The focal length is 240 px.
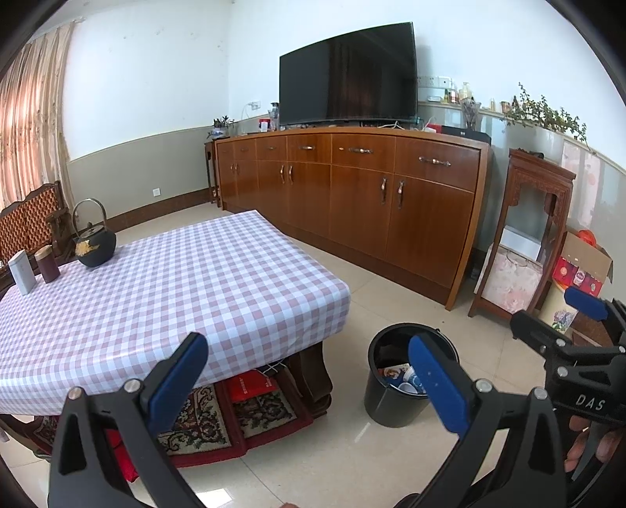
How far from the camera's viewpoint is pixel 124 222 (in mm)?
2123

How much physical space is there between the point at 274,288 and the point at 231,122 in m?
2.70

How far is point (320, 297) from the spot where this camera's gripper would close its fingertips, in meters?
0.25

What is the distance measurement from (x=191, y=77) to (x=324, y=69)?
6.080 feet

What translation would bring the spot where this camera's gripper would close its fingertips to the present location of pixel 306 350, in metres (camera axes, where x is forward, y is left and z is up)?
(0.355, -0.001, -0.143)

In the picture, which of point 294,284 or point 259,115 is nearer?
point 294,284

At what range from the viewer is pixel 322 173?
4.212 ft

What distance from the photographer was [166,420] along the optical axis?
0.07m

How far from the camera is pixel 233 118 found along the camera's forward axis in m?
2.40

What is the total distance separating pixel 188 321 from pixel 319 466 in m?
0.51

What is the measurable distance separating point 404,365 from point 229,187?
7.063 feet

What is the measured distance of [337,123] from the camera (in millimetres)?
1382

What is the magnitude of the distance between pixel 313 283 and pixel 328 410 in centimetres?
45.9

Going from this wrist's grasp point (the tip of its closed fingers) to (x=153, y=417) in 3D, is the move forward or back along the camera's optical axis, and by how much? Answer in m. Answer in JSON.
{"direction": "back", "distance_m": 0.073}

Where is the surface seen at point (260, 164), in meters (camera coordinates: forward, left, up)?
(1.671, 0.342, 0.770)

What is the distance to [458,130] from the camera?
73.9 centimetres

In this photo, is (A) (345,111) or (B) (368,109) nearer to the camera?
(B) (368,109)

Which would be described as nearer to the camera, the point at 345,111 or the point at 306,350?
the point at 306,350

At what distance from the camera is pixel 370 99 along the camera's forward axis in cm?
111.8

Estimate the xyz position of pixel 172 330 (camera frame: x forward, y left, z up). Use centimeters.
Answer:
(30.4, 19.6, -9.5)

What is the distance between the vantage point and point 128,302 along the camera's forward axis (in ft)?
1.18

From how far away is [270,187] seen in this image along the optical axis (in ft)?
5.51

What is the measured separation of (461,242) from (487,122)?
28.72 inches

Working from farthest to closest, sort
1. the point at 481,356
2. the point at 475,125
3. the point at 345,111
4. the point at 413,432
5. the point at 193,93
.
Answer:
1. the point at 193,93
2. the point at 345,111
3. the point at 475,125
4. the point at 481,356
5. the point at 413,432

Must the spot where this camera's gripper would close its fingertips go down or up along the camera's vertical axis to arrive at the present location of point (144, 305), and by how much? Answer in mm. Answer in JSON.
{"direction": "down", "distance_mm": 36}

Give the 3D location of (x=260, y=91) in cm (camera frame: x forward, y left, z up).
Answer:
(194.8, 46.5, 179.5)

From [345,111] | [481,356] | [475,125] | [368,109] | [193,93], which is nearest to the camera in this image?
[481,356]
